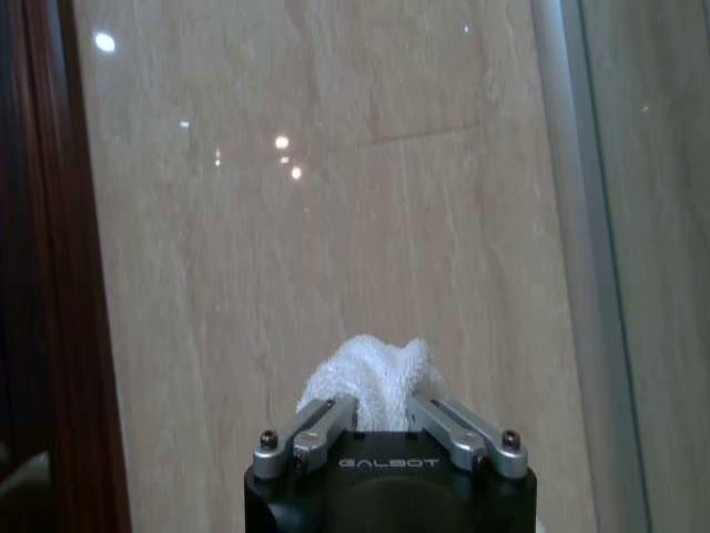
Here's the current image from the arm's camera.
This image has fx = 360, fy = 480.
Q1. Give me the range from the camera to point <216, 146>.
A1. 15.3 inches.

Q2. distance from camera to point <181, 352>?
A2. 14.9 inches.

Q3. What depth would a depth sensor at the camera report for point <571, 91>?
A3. 15.5 inches.

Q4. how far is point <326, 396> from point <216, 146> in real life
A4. 11.5 inches.

